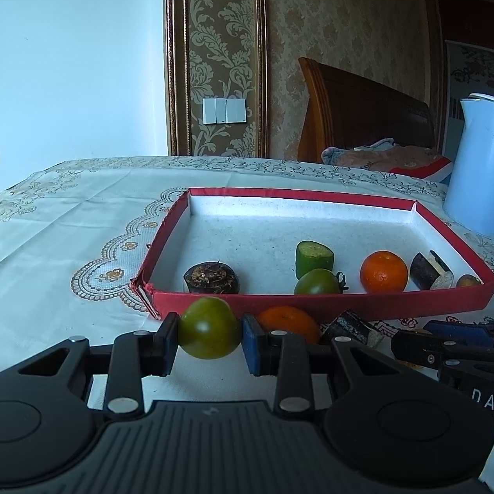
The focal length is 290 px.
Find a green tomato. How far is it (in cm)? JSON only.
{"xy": [209, 330], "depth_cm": 13.3}
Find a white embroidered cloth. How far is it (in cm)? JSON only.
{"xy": [37, 266], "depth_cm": 26.8}
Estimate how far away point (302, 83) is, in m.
1.118
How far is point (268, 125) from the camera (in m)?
1.067
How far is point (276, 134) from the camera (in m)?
1.156
